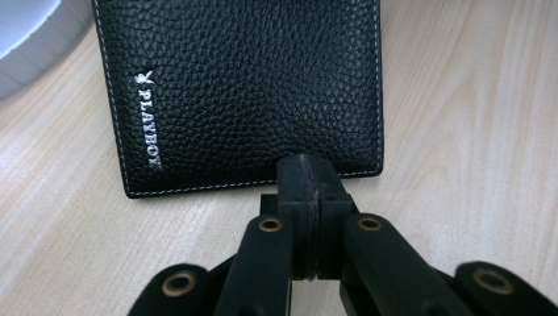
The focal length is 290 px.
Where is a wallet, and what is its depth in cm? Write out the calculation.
Position in the image: (242, 78)
Edges: (109, 98), (381, 93)
Apparent size = sqrt((381 - 109)**2 + (98 - 93)**2) = 272 px
Actual size ~ 10.3 cm
Distance from the camera = focal length * actual size / apparent size = 290 * 10.3 / 272 = 11.0 cm
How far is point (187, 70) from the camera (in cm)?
10.6
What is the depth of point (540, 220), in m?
0.11
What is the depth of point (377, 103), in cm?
11.1
